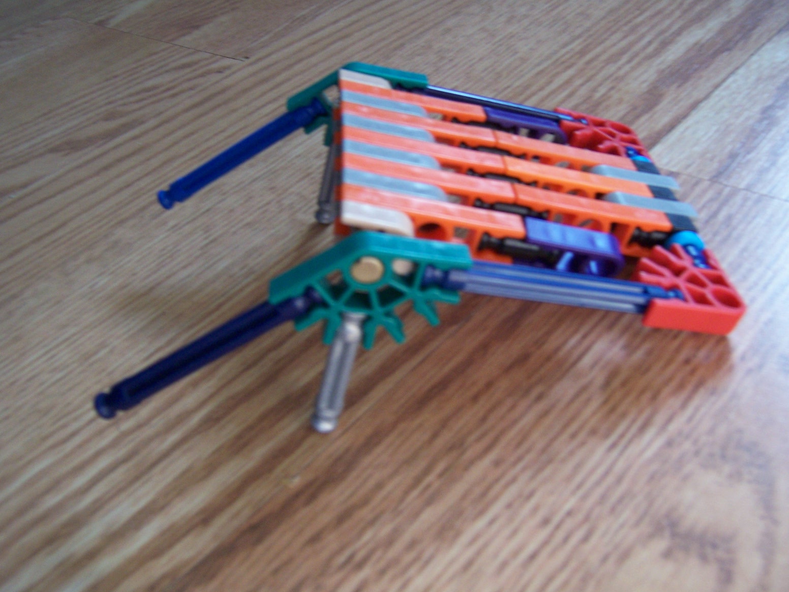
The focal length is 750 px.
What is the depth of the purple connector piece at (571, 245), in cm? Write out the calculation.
Edges: (526, 239), (624, 260)
Real span ≈ 2.0 cm
Apparent span = √((624 − 526)² + (260 − 239)²) = 100 px
Distance from the camera = focal length × real span ÷ apparent span = 750 × 2.0 ÷ 100 = 15.0 cm
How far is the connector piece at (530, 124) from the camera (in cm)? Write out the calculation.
Edges: (486, 117), (566, 134)
Real span ≈ 2.1 cm
Apparent span = √((566 − 486)² + (134 − 117)²) = 82 px
Distance from the camera = focal length × real span ÷ apparent span = 750 × 2.1 ÷ 82 = 19.2 cm
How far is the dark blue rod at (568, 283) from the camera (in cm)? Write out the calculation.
Edges: (429, 267), (673, 297)
Real span ≈ 4.8 cm
Apparent span = √((673 − 429)² + (297 − 267)²) = 246 px
Distance from the camera = focal length × real span ÷ apparent span = 750 × 4.8 ÷ 246 = 14.6 cm
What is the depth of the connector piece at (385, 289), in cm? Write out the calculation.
Edges: (273, 279), (458, 302)
Real span ≈ 3.4 cm
Apparent span = √((458 − 273)² + (302 − 279)²) = 186 px
Distance from the camera = focal length × real span ÷ apparent span = 750 × 3.4 ÷ 186 = 13.7 cm
